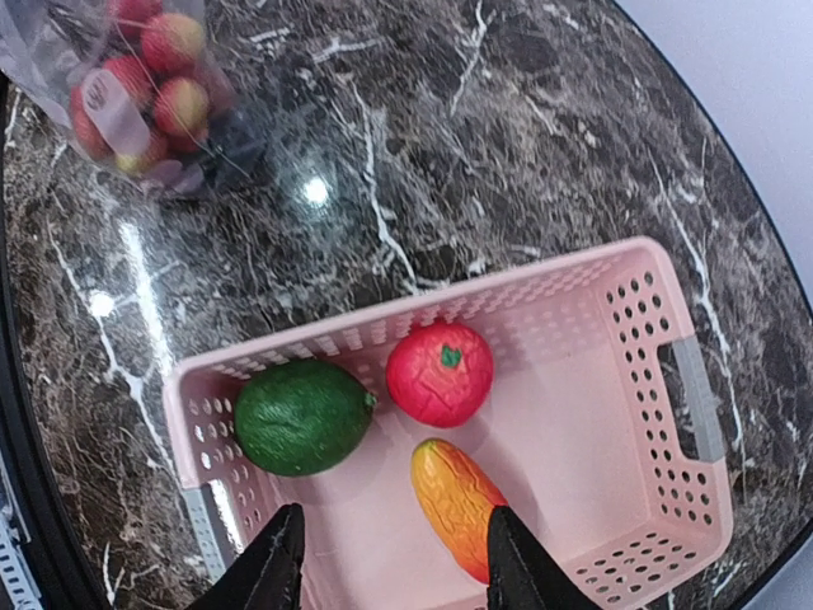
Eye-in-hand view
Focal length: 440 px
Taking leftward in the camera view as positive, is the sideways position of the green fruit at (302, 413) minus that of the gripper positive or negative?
positive

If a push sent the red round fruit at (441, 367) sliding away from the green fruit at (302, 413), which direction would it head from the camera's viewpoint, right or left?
right

